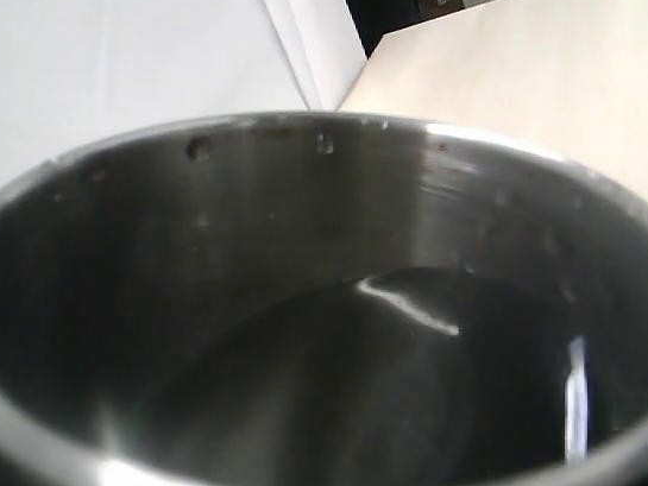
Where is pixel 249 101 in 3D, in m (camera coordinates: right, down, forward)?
(-0.085, -0.160, 0.658)

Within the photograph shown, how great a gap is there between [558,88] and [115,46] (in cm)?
41.8

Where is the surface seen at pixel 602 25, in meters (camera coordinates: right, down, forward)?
(0.298, -0.234, 0.631)

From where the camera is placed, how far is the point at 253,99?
26.24 inches

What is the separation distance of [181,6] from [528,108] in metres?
0.357

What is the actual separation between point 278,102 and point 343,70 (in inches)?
6.05

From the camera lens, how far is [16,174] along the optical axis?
429 mm

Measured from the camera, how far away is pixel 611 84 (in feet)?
1.771

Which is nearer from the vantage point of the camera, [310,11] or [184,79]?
[184,79]

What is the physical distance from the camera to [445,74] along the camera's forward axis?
724mm

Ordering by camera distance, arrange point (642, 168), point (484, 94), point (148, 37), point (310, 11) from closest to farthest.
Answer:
1. point (642, 168)
2. point (148, 37)
3. point (484, 94)
4. point (310, 11)

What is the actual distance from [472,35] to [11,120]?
578mm

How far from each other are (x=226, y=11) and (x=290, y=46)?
0.375 ft

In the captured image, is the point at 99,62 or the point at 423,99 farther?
the point at 423,99

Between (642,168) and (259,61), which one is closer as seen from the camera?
(642,168)

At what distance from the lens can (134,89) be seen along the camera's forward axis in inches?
20.64

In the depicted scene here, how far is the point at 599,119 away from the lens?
0.510 m

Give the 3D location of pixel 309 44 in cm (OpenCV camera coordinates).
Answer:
(-1.8, -25.2, 73.9)

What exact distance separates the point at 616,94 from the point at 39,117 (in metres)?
0.485

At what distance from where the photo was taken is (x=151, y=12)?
1.789ft

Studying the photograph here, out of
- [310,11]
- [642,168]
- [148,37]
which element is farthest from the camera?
[310,11]

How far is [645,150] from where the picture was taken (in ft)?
1.490

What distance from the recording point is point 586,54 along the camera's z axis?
0.601 metres
